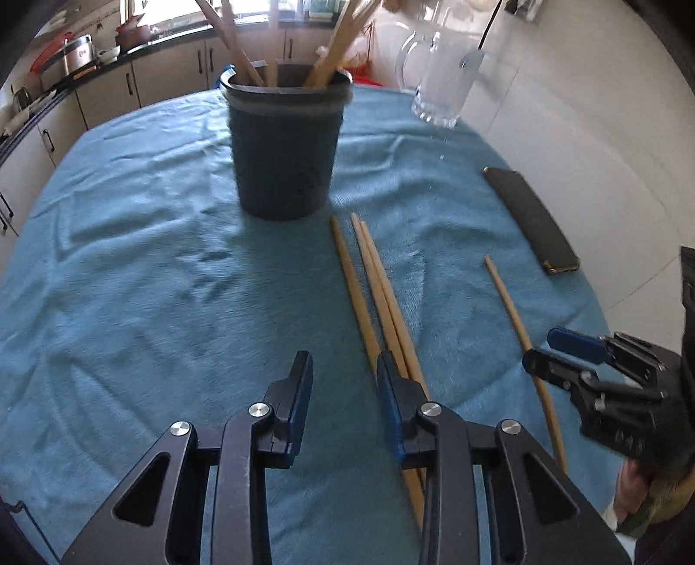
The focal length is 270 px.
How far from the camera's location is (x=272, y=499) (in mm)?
103

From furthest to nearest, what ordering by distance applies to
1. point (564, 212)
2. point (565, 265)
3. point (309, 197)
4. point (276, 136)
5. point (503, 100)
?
point (503, 100) > point (564, 212) > point (565, 265) > point (309, 197) > point (276, 136)

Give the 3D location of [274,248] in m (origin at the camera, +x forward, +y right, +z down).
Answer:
(0.178, -0.048, -0.028)

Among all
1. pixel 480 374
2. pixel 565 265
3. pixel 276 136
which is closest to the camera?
pixel 276 136

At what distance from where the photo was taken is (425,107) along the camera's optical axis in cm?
33.4

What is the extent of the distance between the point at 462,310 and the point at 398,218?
90 mm

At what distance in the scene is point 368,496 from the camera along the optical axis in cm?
11.1

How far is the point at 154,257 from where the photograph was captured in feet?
0.515

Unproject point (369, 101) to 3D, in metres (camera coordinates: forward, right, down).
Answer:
(0.344, 0.039, -0.297)

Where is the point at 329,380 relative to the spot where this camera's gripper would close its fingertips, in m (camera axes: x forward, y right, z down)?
(0.011, -0.008, 0.015)

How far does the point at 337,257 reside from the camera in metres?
0.183

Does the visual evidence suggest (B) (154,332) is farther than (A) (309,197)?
No

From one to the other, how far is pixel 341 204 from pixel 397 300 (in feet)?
0.300

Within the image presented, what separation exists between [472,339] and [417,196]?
139 mm

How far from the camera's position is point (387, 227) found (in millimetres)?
205

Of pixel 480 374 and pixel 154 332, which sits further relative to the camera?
pixel 480 374

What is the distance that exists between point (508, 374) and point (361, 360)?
109 millimetres

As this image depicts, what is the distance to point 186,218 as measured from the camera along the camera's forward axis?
6.98 inches

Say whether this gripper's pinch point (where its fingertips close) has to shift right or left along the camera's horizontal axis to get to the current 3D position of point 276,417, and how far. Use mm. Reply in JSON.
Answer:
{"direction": "left", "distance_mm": 21}

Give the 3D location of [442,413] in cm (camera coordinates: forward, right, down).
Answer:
(7.2, 3.0, 3.8)

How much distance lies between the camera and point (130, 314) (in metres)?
0.134

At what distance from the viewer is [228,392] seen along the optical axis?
0.418ft

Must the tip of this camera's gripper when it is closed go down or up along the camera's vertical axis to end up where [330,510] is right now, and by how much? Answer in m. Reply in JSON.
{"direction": "down", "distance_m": 0.081}

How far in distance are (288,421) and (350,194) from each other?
19.0cm

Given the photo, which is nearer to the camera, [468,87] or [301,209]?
[301,209]

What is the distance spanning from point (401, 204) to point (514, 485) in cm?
21.8

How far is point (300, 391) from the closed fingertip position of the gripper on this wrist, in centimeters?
4.6
